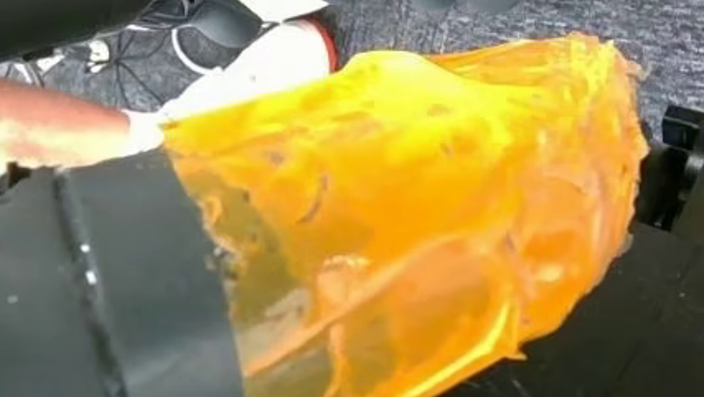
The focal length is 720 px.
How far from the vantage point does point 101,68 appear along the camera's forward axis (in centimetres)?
86.9

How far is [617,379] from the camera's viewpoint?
119 mm

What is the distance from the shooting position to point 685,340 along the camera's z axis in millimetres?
126

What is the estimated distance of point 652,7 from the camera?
0.522 m

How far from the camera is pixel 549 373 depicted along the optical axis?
120 mm
